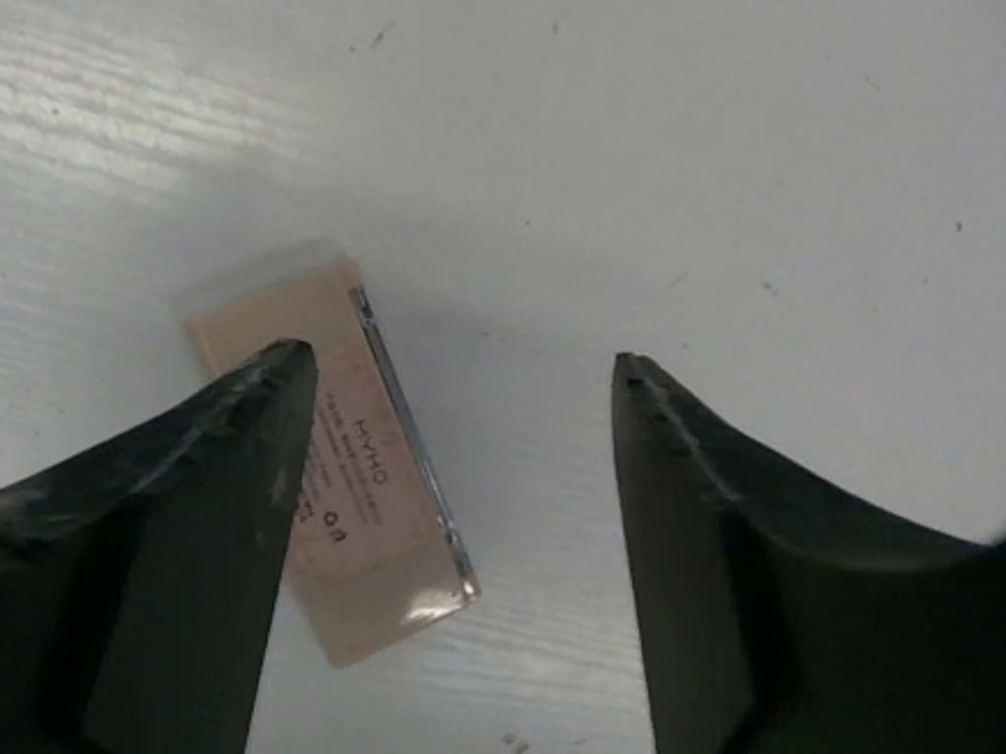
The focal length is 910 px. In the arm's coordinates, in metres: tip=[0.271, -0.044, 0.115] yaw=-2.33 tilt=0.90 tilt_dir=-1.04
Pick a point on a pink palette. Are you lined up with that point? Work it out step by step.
Pink palette: at (335, 478)
Going straight down, the gripper lands at: (353, 318)
Offset right in the image ≈ -0.005 m
Offset up in the image ≈ -0.043 m
Image right, in the arm's axes = (cos(yaw), sin(yaw)) = (cos(-2.33), sin(-2.33)) = (-0.688, -0.725)
Image up, in the arm's axes = (-sin(yaw), cos(yaw)) = (0.725, -0.688)
Move = offset right * image right + offset up * image up = -0.005 * (-0.688, -0.725) + (-0.043) * (0.725, -0.688) = (-0.028, 0.033) m
Goal = tip + move = (0.271, -0.044) + (-0.028, 0.033) = (0.243, -0.011) m
Length of the move = sqrt((-0.028)^2 + 0.033^2) = 0.043 m
Lined up (within 0.02 m)? 0.043 >= 0.02, so no
